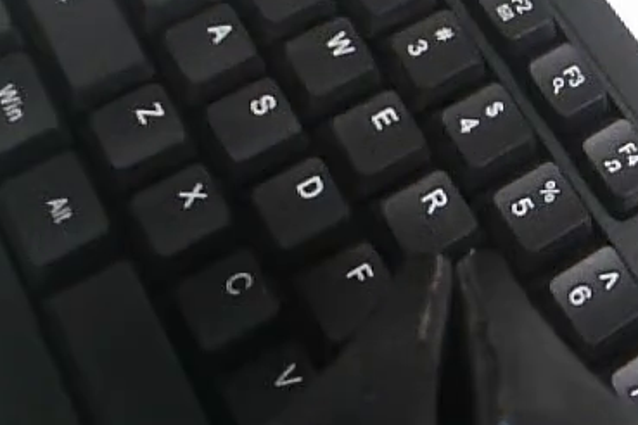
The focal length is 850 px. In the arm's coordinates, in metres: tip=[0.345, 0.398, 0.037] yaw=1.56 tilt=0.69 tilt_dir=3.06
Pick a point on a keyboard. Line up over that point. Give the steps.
Keyboard: pixel (301, 56)
Where the gripper would land: (435, 372)
Gap right in the picture ~ -0.027 m
Gap up in the picture ~ 0.060 m
Picture right, in the arm's axes = (cos(yaw), sin(yaw)) = (cos(1.56), sin(1.56)) = (0.011, 1.000)
Picture up, in the arm's axes = (-sin(yaw), cos(yaw)) = (-1.000, 0.011)
Move = gap right * picture right + gap up * picture up = -0.027 * (0.011, 1.000) + 0.060 * (-1.000, 0.011) = (-0.060, -0.026) m
New position = tip + move = (0.345, 0.398) + (-0.060, -0.026) = (0.285, 0.372) m
Length of the move = sqrt((-0.060)**2 + (-0.026)**2) = 0.065 m
Lined up to begin with (within 0.02 m)? 0.065 >= 0.02, so no
